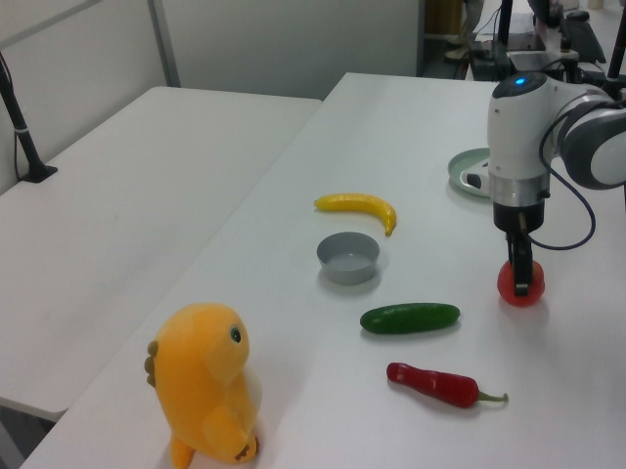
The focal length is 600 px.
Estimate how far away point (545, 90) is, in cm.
79.2
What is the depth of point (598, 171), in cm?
74.6
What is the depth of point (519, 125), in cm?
80.6
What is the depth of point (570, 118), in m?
0.791
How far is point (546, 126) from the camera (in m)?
0.814
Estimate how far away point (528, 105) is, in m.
0.791
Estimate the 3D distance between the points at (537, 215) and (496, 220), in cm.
6.2
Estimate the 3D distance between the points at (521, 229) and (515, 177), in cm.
9.6
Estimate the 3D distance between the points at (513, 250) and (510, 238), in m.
0.019
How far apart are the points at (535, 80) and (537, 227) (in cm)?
22.9
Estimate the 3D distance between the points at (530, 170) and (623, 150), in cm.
13.6
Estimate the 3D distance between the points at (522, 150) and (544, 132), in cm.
3.7
